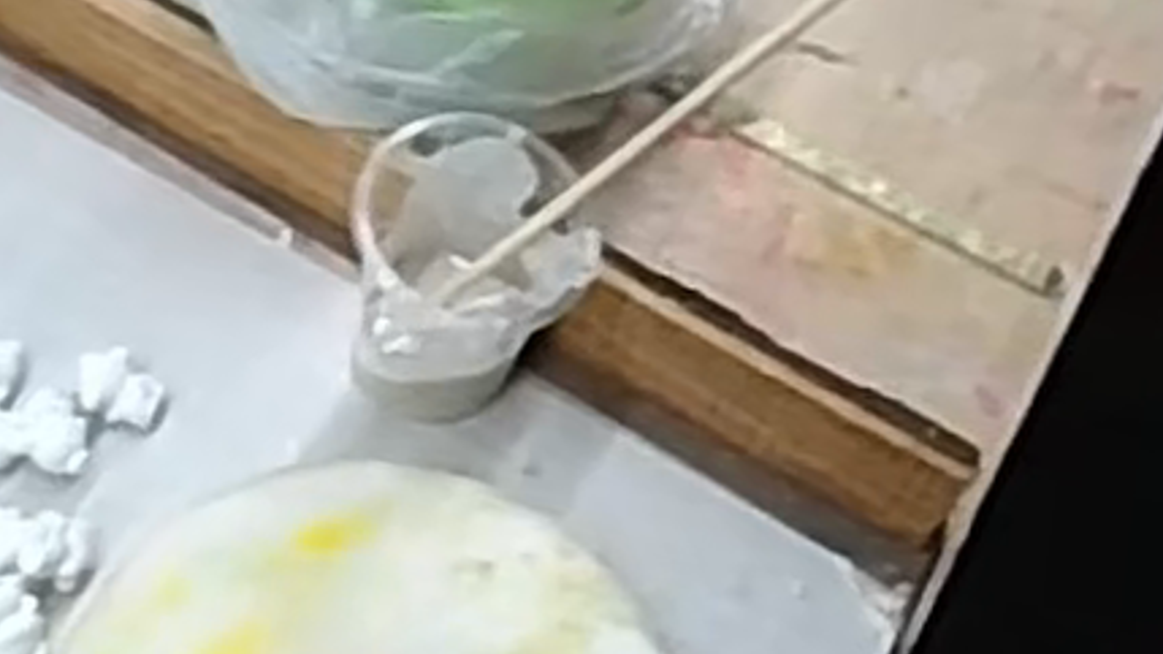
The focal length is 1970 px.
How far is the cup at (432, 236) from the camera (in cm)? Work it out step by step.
Endpoints: (459, 112), (459, 418)
True span ≈ 8.7 cm
Span in pixels = 418 - 112 = 306 px
Depth = focal length × true span / span in pixels = 1970 × 8.7 / 306 = 56.0 cm
